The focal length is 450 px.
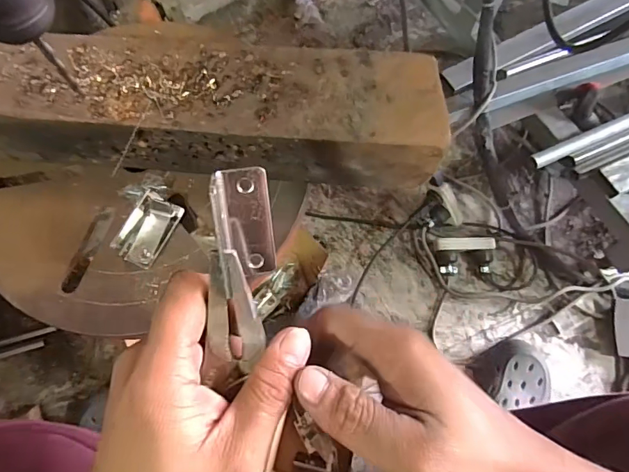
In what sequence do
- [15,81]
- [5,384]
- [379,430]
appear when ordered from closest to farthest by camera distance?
1. [379,430]
2. [15,81]
3. [5,384]

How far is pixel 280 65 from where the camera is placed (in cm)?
33.5

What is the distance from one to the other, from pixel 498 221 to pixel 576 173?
0.617 ft

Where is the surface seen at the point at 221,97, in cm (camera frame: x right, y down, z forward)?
(-7.1, -10.5, 32.4)

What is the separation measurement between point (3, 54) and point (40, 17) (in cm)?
14.3

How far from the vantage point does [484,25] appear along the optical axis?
0.720 meters

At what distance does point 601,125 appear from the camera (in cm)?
83.7

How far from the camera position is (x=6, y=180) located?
1.283 ft

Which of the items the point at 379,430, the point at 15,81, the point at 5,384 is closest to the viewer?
the point at 379,430

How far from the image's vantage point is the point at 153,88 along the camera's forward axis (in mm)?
326

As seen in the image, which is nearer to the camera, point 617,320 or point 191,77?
point 191,77

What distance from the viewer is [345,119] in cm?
32.1

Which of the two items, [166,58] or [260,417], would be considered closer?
[260,417]

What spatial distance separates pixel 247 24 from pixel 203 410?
108.0cm

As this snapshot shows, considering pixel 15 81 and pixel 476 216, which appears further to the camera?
pixel 476 216

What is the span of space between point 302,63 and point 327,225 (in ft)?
2.008

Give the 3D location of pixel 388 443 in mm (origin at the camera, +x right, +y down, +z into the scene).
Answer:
(33, 94, 214)

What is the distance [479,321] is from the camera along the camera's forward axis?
897 millimetres

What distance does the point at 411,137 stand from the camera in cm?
31.5

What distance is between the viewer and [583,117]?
0.826 meters

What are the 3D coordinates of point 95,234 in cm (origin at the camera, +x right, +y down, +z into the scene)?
(-18.8, -0.2, 37.1)

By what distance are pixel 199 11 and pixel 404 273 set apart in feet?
2.660

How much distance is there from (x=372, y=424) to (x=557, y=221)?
887 millimetres
